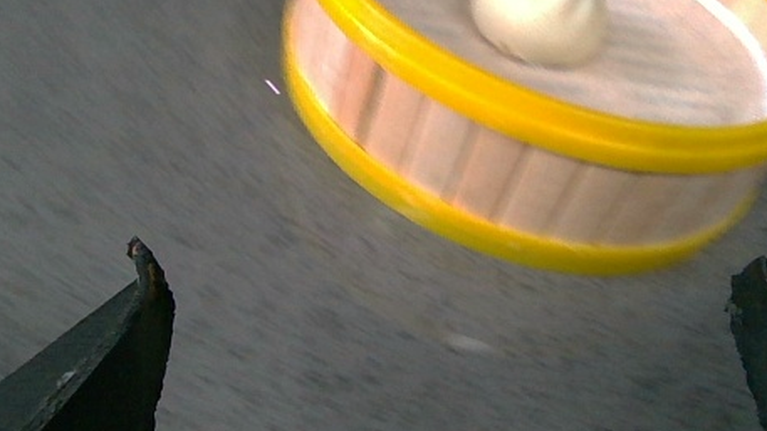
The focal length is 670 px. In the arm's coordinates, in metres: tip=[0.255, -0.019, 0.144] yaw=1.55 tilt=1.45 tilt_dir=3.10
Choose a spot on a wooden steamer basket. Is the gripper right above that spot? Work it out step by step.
Wooden steamer basket: at (608, 165)
Where the gripper would land: below the picture
Gap right in the picture ≈ 0.066 m
Gap up in the picture ≈ 0.090 m
Picture right, in the arm's axes = (cos(yaw), sin(yaw)) = (cos(1.55), sin(1.55)) = (0.021, 1.000)
Picture up, in the arm's axes = (-sin(yaw), cos(yaw)) = (-1.000, 0.021)
Move = gap right × picture right + gap up × picture up = 0.066 × (0.021, 1.000) + 0.090 × (-1.000, 0.021) = (-0.089, 0.068) m
Goal = tip + move = (0.255, -0.019) + (-0.089, 0.068) = (0.166, 0.049) m
Distance to move = √((-0.089)² + 0.068²) = 0.112 m
Lined up (within 0.02 m)? 0.112 ≥ 0.02, so no
